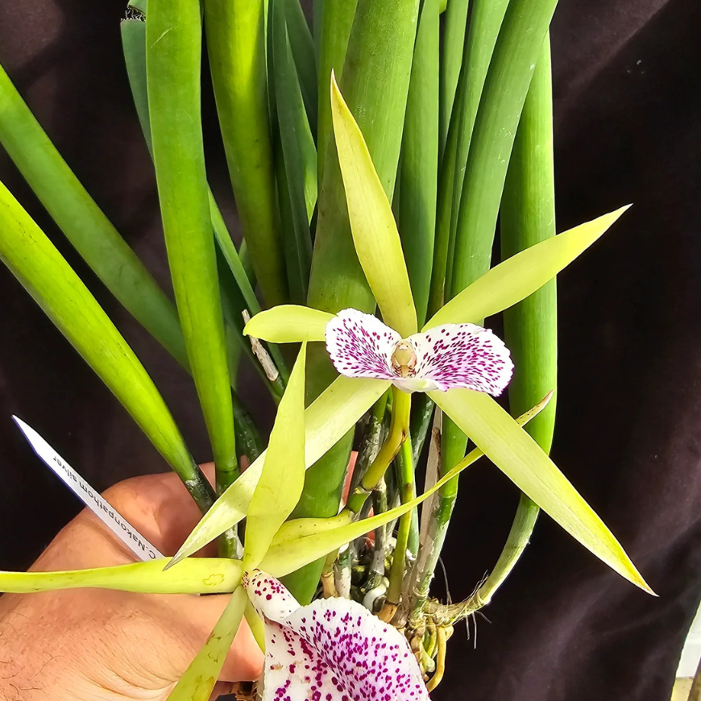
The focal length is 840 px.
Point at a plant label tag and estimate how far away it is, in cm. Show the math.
Position in the image: (89, 494)
Edge pixels: (12, 416), (151, 558)
Size in the image = sqrt((151 - 12)^2 + (558 - 416)^2) = 199 px
Physical size ≈ 7.1 cm
Depth = focal length * physical size / size in the image = 840 * 7.1 / 199 = 30.0 cm
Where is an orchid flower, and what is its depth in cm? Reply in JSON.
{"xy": [320, 634], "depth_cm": 23.6}
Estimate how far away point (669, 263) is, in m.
0.377
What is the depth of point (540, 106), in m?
0.271
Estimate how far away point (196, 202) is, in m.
0.262
